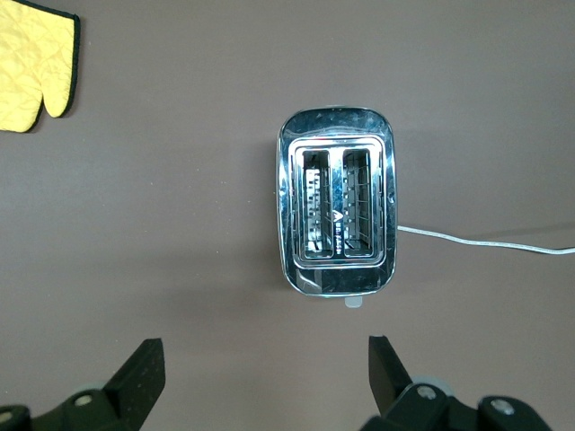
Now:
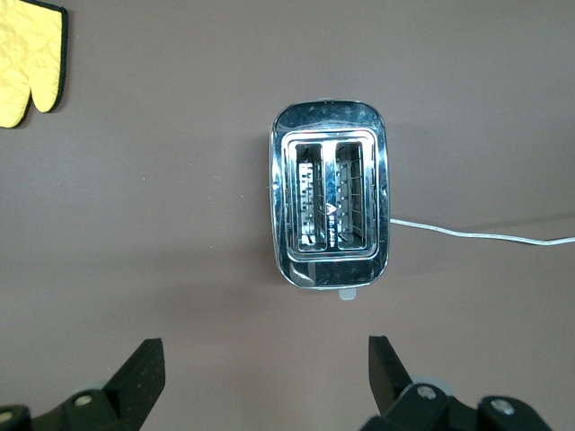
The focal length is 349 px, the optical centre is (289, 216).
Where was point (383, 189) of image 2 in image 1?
[390, 197]
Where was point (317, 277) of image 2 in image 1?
[323, 284]
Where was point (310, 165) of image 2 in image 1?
[317, 171]
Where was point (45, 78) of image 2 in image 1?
[57, 84]
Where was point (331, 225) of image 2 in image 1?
[338, 232]
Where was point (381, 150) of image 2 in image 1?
[388, 157]
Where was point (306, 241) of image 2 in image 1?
[313, 248]
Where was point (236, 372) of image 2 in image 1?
[241, 378]
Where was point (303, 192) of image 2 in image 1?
[309, 198]
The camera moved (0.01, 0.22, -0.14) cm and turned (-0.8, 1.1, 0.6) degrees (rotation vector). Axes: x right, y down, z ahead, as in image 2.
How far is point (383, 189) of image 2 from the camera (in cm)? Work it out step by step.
Same point in image 1: (390, 197)
Lens distortion: small
Without the rotation = (390, 197) rotated by (0.8, -1.1, -0.6) degrees = (383, 191)
Parallax in y = 191 - 189 = 2 px, too small to triangulate
Depth ≈ 45.3 cm
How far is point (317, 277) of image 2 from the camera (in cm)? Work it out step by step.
Same point in image 1: (323, 284)
Lens distortion: small
Without the rotation = (323, 284) rotated by (0.8, -1.1, -0.6) degrees = (317, 279)
Parallax in y = 279 - 277 = 2 px, too small to triangulate
Depth ≈ 46.2 cm
